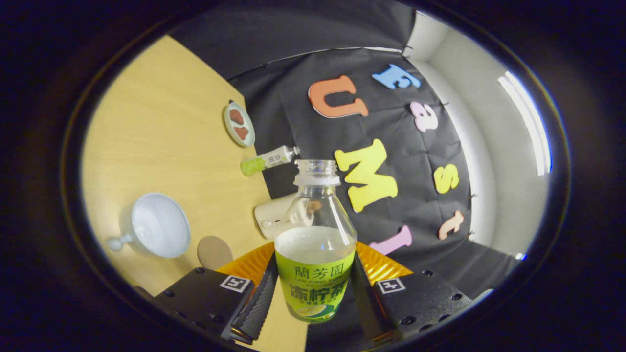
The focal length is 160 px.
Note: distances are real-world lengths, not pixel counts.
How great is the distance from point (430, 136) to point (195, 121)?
116.5 cm

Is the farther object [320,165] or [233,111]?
[233,111]

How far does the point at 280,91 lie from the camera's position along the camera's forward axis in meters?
0.686

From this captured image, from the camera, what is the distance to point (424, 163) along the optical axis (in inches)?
30.07

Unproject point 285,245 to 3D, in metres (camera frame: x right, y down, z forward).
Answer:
(-0.022, 0.052, 0.098)

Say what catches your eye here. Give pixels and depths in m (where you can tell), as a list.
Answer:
- pale blue stemmed cup [159,226]
- round brown coaster [214,252]: 0.254 m
- uncapped clear bottle [315,215]
- small plate [239,123]: 0.552 m
- wooden table [161,146]

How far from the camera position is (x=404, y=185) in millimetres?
766

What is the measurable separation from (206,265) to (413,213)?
0.962 meters

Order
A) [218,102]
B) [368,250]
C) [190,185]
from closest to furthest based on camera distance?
[368,250] < [190,185] < [218,102]

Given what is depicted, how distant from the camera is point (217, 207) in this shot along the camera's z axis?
34.5 cm

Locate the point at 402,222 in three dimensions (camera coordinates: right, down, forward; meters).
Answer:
(0.480, 0.278, 0.764)

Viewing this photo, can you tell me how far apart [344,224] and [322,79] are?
893 millimetres

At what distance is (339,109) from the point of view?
0.721 m

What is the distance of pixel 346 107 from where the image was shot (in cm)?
72.3

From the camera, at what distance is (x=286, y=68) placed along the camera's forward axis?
2.189 feet

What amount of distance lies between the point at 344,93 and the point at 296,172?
54.9cm

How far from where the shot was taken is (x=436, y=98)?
0.762 m
